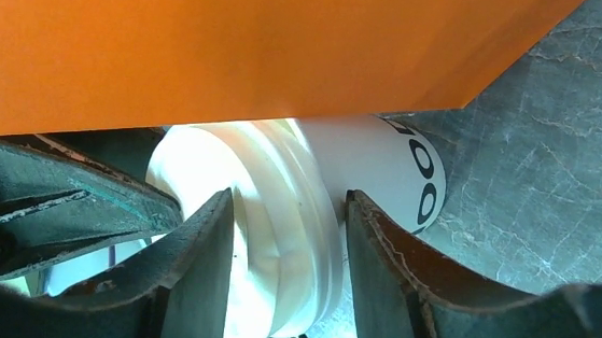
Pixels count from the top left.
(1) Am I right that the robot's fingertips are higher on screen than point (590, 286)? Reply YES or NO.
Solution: YES
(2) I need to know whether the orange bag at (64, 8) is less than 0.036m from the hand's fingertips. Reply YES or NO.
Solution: NO
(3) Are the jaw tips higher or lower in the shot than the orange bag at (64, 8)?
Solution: lower
